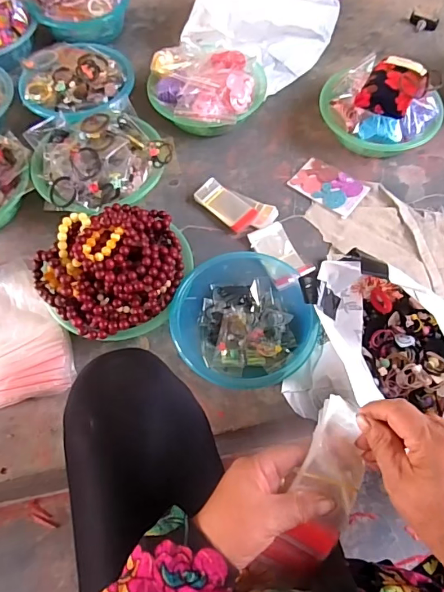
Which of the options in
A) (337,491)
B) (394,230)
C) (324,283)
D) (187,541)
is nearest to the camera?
(187,541)

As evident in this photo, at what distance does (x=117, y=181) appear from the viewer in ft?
2.705

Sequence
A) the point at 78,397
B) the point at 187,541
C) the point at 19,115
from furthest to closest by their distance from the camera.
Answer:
the point at 19,115, the point at 78,397, the point at 187,541

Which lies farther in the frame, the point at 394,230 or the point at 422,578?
the point at 394,230

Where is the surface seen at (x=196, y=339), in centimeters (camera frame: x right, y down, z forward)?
(-4.1, 7.2, 73.5)

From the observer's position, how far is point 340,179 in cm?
89.4

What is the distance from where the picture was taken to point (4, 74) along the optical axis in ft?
3.237

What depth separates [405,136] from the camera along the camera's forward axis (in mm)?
869

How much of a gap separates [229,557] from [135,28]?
121.5 cm

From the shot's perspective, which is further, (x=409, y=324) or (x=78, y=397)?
(x=409, y=324)

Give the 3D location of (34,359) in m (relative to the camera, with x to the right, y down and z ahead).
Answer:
(-0.277, 0.095, 0.679)

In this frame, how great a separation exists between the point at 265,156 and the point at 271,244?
0.227 metres

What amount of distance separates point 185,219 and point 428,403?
0.532 m

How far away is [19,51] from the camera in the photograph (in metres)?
1.054

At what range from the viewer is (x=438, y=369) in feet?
2.124

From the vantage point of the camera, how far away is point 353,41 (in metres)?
1.119

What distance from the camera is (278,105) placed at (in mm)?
1020

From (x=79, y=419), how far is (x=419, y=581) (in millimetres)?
355

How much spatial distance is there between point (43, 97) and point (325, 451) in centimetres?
87.4

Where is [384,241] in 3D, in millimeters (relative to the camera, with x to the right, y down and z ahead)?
(305, -101, 832)

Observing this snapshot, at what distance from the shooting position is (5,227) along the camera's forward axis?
864 millimetres

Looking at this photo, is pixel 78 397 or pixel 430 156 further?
pixel 430 156

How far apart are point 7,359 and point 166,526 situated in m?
0.443
